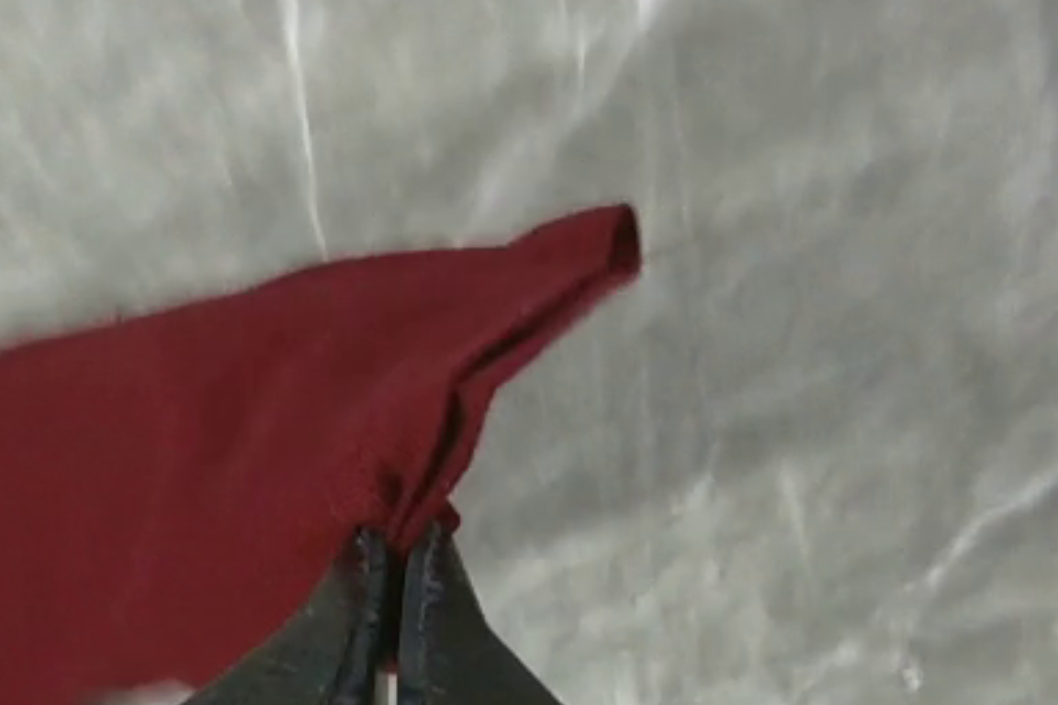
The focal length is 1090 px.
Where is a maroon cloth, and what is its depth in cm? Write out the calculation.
Location: (61, 521)
Opposite edges: (45, 339), (143, 681)
Size in pixels = √((143 − 45)² + (681 − 339)²) = 356 px
Physical size ≈ 13.3 cm
Distance from the camera = focal length × physical size ÷ size in pixels = 1090 × 13.3 ÷ 356 = 40.7 cm
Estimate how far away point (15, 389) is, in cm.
41.3
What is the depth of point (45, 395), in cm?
41.0
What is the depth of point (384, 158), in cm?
36.7
